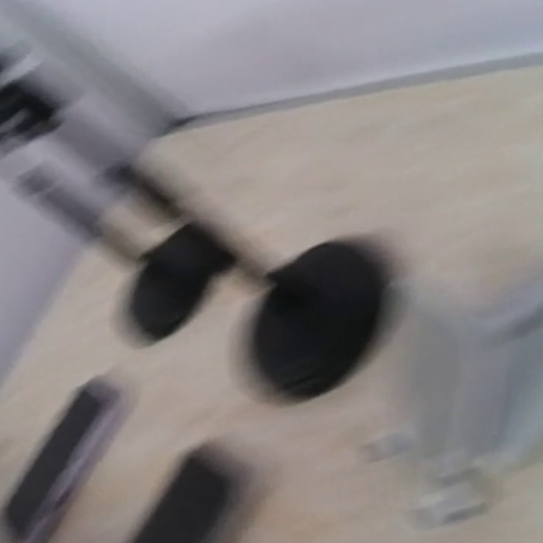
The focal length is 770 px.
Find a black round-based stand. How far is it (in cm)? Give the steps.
Position in the image: (320, 315)
Endpoints: (289, 398), (347, 241)
Size in the image = sqrt((347 - 289)^2 + (398 - 241)^2) = 167 px
True size: about 10.4 cm
Depth = focal length * true size / size in the image = 770 * 10.4 / 167 = 48.0 cm
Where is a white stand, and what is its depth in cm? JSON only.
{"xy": [468, 403], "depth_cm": 30.8}
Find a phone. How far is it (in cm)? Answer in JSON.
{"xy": [89, 426], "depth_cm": 59.1}
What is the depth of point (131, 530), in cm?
50.2
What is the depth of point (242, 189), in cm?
65.5
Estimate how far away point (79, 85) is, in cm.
85.5
